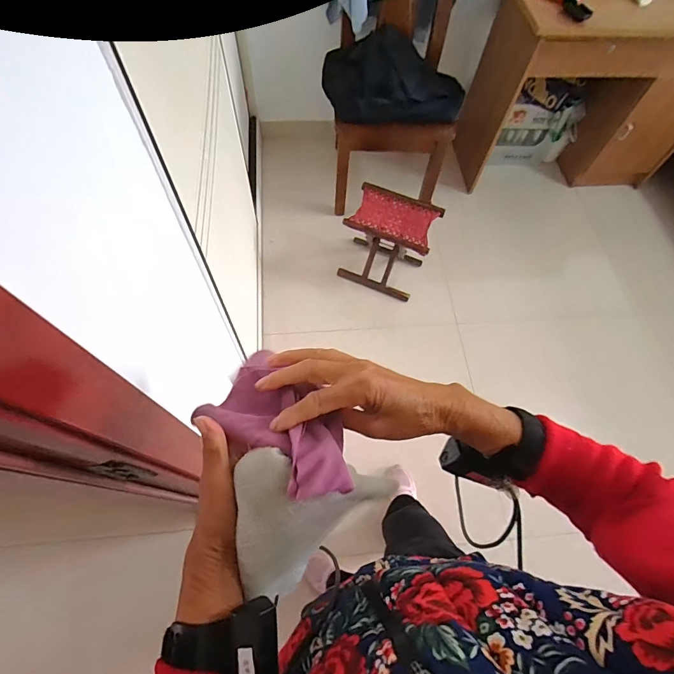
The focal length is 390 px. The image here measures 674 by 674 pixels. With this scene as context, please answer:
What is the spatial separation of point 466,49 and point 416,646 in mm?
2256

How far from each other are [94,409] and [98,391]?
0.050ft

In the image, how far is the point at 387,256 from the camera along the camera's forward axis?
1.58m

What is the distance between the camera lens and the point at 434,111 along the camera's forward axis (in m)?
1.43

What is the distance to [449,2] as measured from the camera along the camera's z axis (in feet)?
4.70

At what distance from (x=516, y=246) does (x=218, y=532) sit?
2023 millimetres

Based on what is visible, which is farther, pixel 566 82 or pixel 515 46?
pixel 566 82

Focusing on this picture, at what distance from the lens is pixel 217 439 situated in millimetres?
319

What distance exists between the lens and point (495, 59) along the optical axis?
157.1 centimetres

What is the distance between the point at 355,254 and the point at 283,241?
31.5 centimetres

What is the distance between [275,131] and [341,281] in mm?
861

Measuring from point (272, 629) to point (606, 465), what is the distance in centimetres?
29.8

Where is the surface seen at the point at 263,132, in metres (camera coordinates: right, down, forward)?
(-0.361, -1.003, 1.920)

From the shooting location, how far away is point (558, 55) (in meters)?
1.47

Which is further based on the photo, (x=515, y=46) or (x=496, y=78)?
(x=496, y=78)

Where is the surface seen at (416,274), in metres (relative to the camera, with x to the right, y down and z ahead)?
(0.326, -0.255, 1.608)

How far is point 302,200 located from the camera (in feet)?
6.71

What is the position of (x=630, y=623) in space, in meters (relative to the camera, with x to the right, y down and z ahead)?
(0.143, 0.139, 0.190)

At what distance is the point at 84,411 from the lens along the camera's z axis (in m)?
0.31

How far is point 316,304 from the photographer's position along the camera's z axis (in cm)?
171.3

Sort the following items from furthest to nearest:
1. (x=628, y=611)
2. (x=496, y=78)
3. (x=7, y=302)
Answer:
(x=496, y=78)
(x=7, y=302)
(x=628, y=611)

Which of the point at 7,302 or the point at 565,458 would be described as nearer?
the point at 7,302

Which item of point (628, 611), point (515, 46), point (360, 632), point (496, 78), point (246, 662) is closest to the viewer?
point (628, 611)
